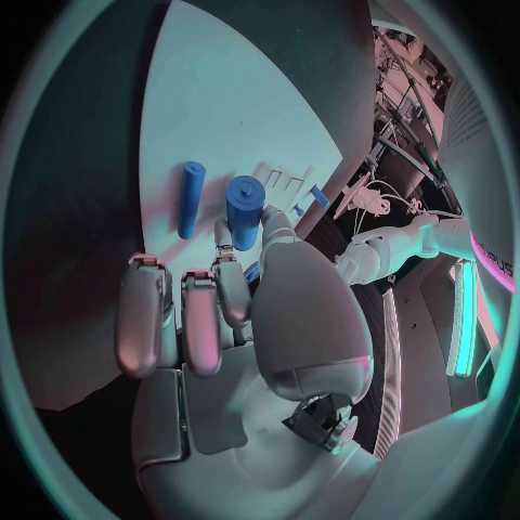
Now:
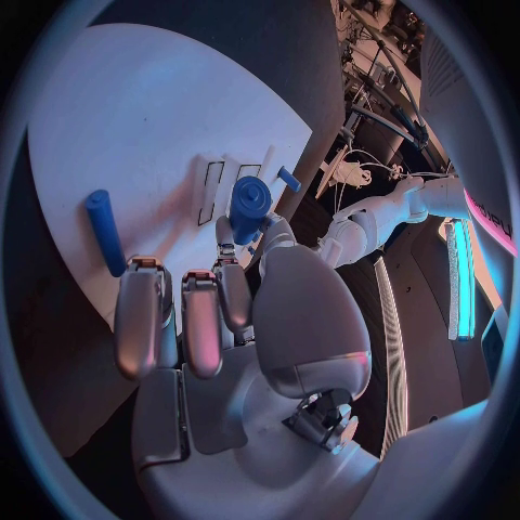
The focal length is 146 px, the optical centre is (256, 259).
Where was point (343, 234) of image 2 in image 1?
[360, 256]
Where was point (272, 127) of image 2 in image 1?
[314, 150]
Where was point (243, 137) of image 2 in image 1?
[294, 155]
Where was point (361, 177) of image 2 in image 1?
[380, 206]
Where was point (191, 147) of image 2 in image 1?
[261, 154]
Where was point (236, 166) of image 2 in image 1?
[288, 177]
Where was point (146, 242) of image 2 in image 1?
[209, 218]
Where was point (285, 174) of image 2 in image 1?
[316, 191]
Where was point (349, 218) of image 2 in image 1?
[366, 242]
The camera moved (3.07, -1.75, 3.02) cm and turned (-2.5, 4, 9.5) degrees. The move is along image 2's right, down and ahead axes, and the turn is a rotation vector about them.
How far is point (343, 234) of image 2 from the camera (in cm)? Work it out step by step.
Same point in image 1: (360, 256)
Lens distortion: too large to triangulate
Depth ≈ 29.5 cm
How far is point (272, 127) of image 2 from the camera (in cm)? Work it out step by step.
Same point in image 1: (314, 150)
Lens distortion: too large to triangulate
Depth ≈ 15.1 cm
